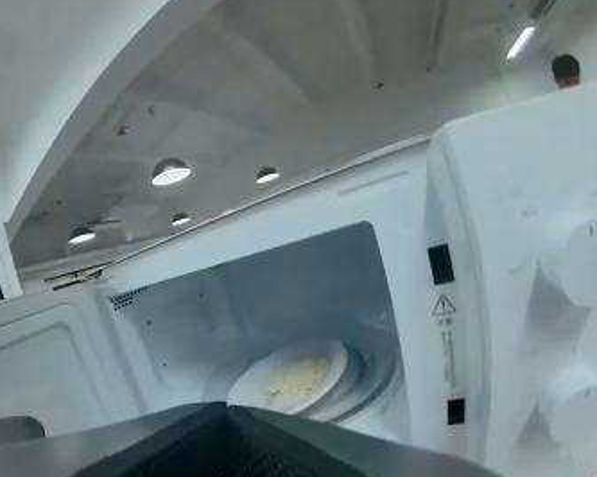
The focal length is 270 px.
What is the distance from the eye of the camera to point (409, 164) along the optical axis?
0.477 feet

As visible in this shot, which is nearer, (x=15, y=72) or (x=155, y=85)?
(x=15, y=72)

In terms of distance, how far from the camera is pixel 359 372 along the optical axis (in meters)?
0.286

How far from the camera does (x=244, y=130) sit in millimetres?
3697

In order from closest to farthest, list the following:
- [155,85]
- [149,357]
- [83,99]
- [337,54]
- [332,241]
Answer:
[149,357] → [332,241] → [83,99] → [155,85] → [337,54]

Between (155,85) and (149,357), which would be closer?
(149,357)

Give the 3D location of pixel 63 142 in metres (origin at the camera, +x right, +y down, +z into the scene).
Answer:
(-1.510, -0.699, 1.333)

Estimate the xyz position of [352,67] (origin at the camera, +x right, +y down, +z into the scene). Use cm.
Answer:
(75.1, -213.0, 323.3)

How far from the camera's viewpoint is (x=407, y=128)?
3.806 metres

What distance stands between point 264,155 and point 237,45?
2037 mm

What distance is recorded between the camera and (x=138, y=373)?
0.253 meters

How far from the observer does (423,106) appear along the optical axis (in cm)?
371.0

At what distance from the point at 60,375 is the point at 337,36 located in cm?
341.3

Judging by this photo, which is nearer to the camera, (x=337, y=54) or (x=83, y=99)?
(x=83, y=99)

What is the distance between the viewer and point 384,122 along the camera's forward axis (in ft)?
12.643

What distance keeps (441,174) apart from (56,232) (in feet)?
15.156

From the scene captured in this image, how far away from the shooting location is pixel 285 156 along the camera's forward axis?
420.3 centimetres

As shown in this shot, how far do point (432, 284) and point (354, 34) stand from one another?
3402mm

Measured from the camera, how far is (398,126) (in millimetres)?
3825

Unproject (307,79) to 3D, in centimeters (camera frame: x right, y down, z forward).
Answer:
(18.2, -196.5, 322.2)

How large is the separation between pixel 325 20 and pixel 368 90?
1.629 metres

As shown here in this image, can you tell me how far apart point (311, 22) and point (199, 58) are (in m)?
1.117

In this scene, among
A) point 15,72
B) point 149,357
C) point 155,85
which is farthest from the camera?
point 155,85
